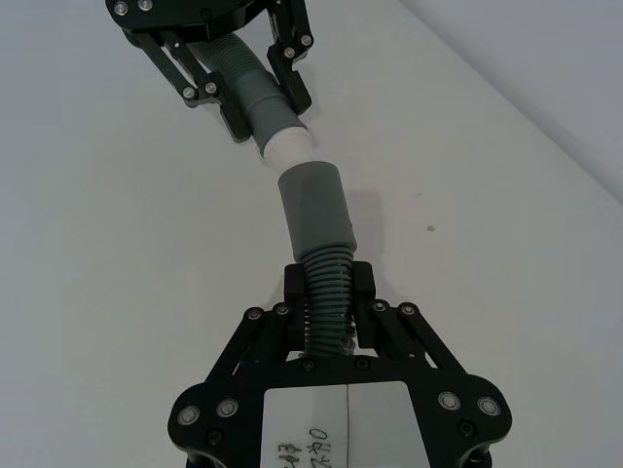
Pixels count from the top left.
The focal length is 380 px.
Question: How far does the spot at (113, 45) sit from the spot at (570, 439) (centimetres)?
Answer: The estimated distance from the spot at (113, 45) to the spot at (570, 439) is 40.7 centimetres.

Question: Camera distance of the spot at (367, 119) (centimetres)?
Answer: Along the camera's viewing axis, the spot at (367, 119) is 28.8 centimetres out.

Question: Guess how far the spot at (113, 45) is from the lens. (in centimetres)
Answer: In camera coordinates, the spot at (113, 45) has a depth of 30.4 centimetres.

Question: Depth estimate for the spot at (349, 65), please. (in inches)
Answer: Along the camera's viewing axis, the spot at (349, 65) is 12.3 inches out.

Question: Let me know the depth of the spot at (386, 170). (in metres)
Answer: Looking through the camera, the spot at (386, 170) is about 0.269 metres away.

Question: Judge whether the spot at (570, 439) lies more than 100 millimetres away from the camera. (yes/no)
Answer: Yes

